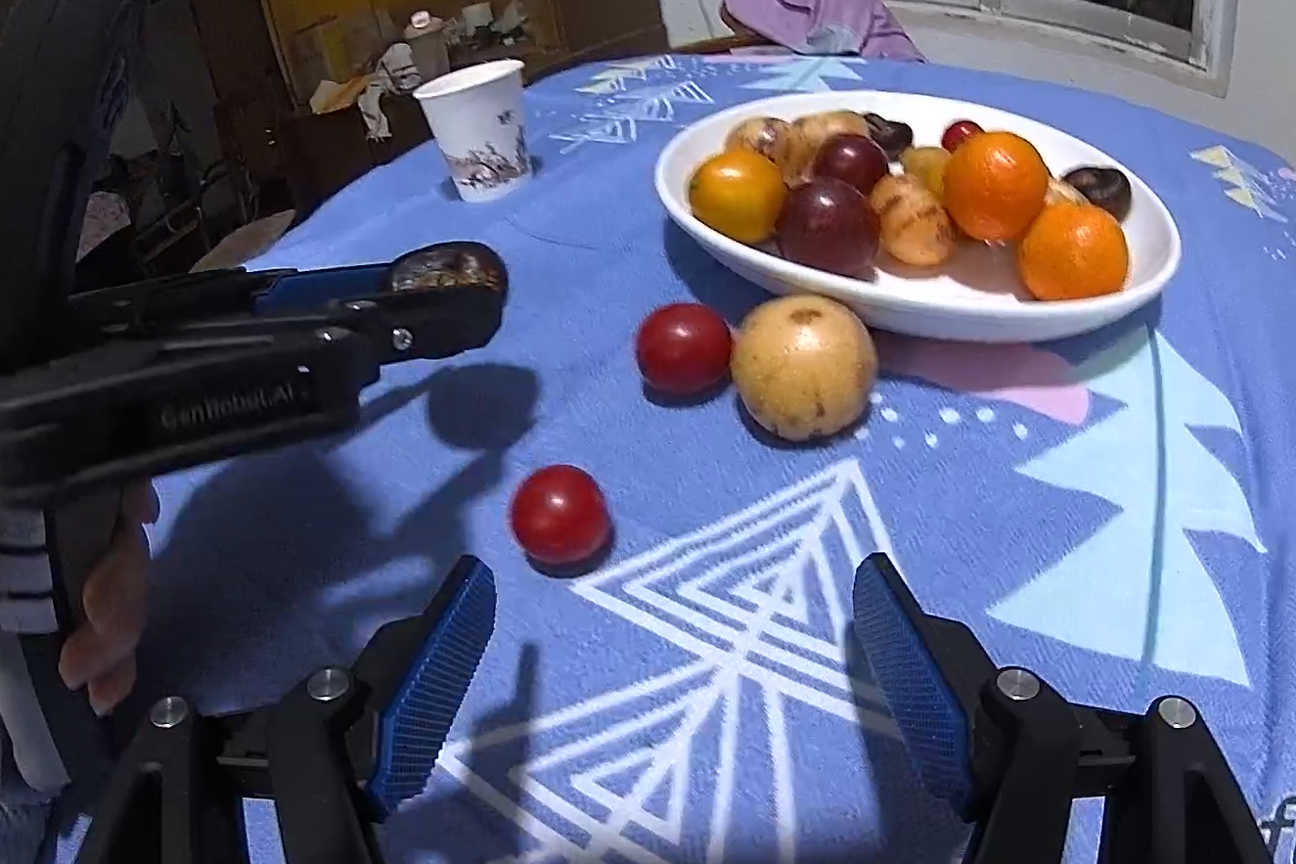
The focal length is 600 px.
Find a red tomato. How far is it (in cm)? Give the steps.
Pixel: (683, 347)
Edge pixels: (684, 302), (684, 399)
Apparent size = 399 − 302 = 97 px
Actual size ≈ 3.2 cm
Distance = focal length × actual size ÷ apparent size = 600 × 3.2 ÷ 97 = 19.8 cm
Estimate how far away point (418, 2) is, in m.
1.46
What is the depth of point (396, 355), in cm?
13.7
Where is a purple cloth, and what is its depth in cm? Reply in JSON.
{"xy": [821, 14], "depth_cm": 93.9}
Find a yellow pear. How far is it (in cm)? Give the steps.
Pixel: (805, 366)
Edge pixels: (789, 295), (820, 438)
Apparent size = √((820 − 789)² + (438 − 295)²) = 146 px
Actual size ≈ 4.4 cm
Distance = focal length × actual size ÷ apparent size = 600 × 4.4 ÷ 146 = 18.1 cm
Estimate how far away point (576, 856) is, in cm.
10.4
